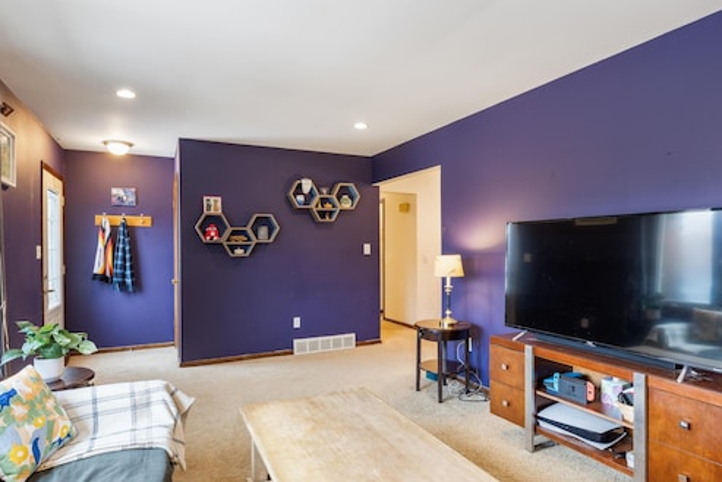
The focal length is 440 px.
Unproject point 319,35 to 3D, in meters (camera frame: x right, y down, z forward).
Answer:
(-0.23, -1.13, 2.49)

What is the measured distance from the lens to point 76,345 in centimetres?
230

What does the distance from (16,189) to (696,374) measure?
14.8ft

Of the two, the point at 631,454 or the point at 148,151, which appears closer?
the point at 631,454

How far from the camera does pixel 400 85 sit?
3.26 m

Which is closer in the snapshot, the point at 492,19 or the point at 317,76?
the point at 492,19

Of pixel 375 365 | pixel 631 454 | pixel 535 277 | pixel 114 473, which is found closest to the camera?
pixel 114 473

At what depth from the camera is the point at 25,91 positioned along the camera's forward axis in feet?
10.8

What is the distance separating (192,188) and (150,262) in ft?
4.68

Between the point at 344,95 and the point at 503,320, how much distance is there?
7.14 feet

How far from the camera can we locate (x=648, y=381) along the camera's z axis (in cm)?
215

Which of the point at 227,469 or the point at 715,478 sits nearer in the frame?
the point at 715,478

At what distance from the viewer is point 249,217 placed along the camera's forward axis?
16.4 ft

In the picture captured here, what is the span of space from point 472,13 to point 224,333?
3901mm

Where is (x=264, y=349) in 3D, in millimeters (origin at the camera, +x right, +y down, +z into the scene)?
(-1109, 1243, 5002)

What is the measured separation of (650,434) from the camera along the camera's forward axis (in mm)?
2119

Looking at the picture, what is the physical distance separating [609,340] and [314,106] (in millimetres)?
2707

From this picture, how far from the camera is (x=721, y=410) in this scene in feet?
6.16

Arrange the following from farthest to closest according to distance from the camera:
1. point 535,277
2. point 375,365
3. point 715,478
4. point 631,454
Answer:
point 375,365
point 535,277
point 631,454
point 715,478

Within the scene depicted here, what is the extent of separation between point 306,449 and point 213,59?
2.31 metres

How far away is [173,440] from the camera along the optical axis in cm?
194

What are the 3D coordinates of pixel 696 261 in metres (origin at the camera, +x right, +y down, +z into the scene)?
(1.57, 0.10, 2.12)

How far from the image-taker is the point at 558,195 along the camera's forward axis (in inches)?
125
